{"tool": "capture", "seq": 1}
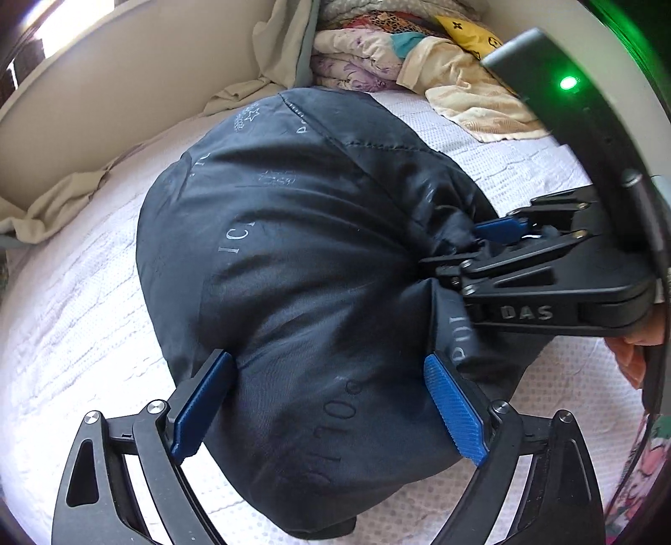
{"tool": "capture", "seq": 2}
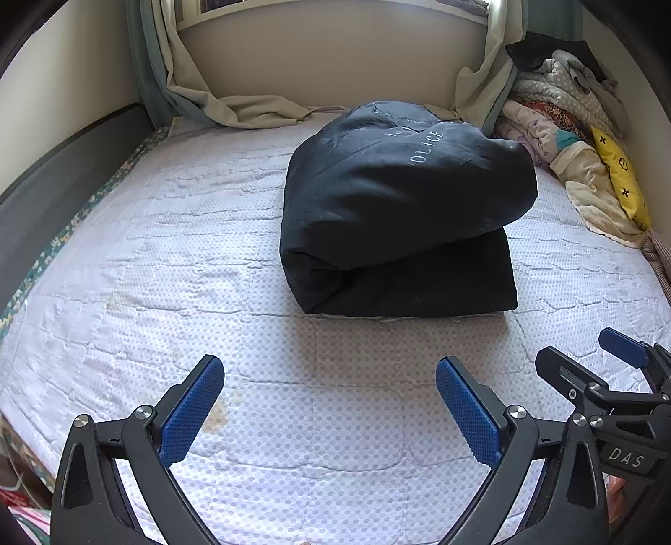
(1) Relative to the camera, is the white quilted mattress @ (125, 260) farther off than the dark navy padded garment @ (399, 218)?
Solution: Yes
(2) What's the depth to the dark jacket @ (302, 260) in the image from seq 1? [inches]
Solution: 4.5 inches
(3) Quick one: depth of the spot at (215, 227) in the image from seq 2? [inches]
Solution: 14.4 inches
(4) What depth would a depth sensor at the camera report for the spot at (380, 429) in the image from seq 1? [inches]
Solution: 3.6 inches
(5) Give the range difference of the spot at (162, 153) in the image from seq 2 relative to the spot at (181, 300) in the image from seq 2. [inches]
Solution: 15.2 inches
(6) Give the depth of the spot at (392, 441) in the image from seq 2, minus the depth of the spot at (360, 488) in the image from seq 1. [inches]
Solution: 3.5 inches
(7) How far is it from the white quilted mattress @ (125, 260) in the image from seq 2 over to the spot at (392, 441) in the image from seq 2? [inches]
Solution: 17.7 inches
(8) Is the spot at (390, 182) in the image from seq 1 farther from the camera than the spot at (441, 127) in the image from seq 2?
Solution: No
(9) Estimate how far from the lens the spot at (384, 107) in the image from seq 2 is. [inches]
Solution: 10.9 inches
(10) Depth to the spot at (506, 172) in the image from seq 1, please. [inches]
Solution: 10.4 inches
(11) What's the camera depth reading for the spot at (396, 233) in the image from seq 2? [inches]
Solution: 7.9 inches
